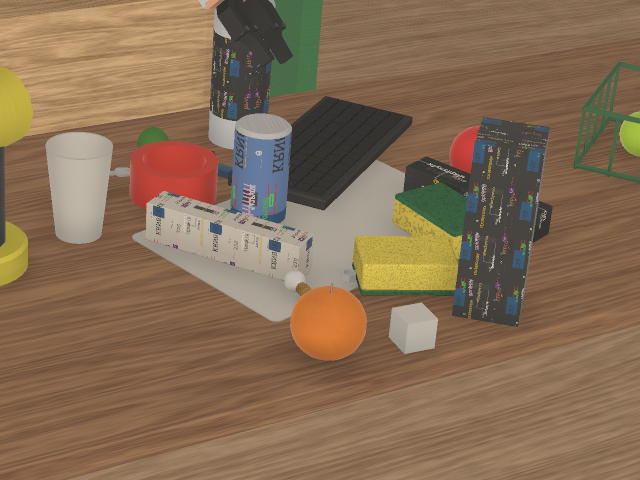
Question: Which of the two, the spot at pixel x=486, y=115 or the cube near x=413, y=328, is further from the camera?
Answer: The spot at pixel x=486, y=115.

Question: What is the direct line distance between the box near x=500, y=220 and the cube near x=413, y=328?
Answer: 0.15 meters.

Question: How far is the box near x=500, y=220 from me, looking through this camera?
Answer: 1.73 meters.

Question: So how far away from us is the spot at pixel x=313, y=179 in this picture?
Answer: 2.03 meters.

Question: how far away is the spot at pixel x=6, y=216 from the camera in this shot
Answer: 1.92 meters.

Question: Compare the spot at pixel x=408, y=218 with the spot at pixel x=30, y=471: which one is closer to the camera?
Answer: The spot at pixel x=30, y=471.

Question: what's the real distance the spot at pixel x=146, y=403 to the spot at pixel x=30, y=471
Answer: 0.15 meters.

